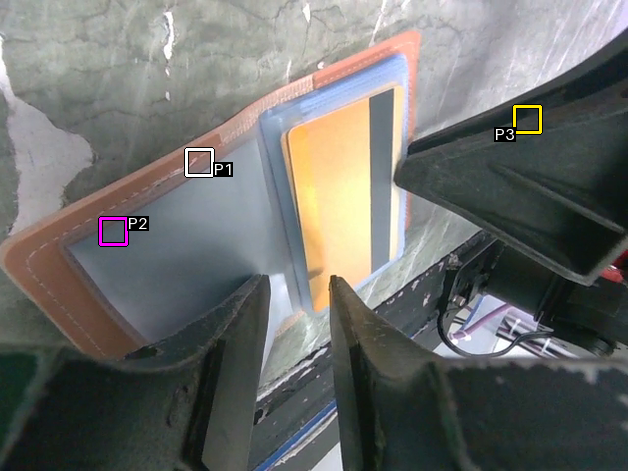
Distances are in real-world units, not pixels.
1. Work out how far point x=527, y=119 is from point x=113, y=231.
5.4 inches
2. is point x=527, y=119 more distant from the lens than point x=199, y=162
yes
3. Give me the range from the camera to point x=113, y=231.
4.0 inches
